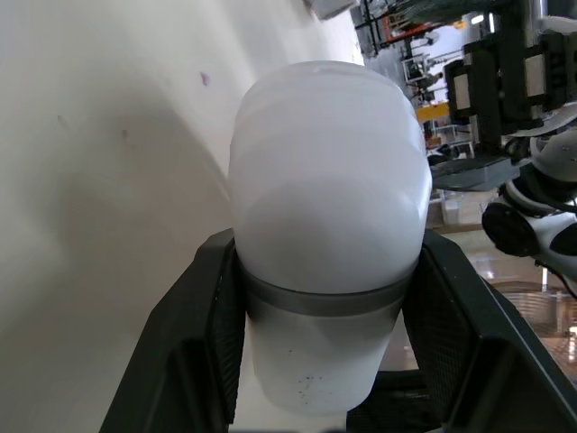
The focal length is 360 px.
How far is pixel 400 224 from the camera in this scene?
6.6cm

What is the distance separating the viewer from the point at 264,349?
0.091 meters

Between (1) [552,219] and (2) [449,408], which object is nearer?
(2) [449,408]

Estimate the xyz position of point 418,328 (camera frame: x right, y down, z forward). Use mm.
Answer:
(28, 24, 76)

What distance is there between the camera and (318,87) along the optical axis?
73mm

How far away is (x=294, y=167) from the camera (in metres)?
0.064

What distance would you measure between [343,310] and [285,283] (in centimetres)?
1.3

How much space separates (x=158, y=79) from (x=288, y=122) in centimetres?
7.2

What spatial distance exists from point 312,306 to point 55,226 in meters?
0.061

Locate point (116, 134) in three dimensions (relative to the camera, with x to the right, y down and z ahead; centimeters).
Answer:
(-4.9, -2.3, 9.9)

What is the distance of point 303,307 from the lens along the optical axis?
7.1 cm

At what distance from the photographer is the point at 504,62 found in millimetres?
154

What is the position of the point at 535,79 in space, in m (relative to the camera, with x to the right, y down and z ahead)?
(0.110, -0.061, 0.157)

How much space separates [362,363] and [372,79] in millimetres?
69

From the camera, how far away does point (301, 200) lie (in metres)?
0.063

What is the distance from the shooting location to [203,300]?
64mm

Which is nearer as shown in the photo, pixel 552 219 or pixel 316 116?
pixel 316 116

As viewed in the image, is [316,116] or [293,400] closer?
[316,116]

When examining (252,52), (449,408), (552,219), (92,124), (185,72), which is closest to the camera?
(449,408)

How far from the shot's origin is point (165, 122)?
0.385ft

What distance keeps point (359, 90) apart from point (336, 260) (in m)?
0.036

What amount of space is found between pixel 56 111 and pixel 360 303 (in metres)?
0.084

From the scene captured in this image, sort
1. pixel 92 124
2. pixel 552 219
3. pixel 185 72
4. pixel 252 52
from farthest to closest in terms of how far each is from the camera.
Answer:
1. pixel 552 219
2. pixel 252 52
3. pixel 185 72
4. pixel 92 124
